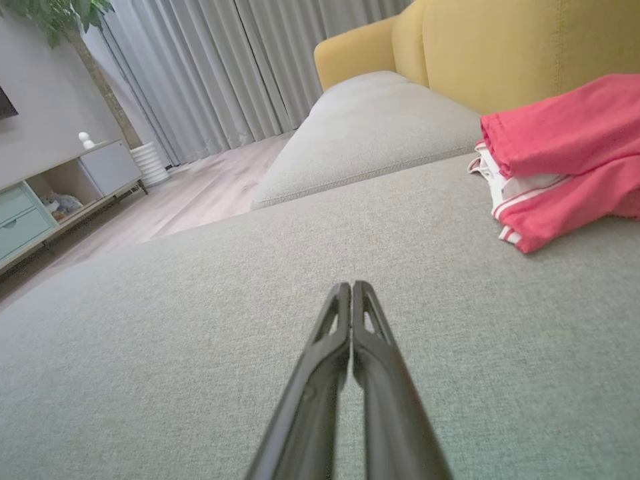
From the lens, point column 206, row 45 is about 345.4 cm away.
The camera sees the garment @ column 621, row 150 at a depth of 21.1 cm.
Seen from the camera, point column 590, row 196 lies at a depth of 20.5 cm.
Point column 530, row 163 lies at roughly 23.2 cm from the camera.
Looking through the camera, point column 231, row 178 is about 260.0 cm away.
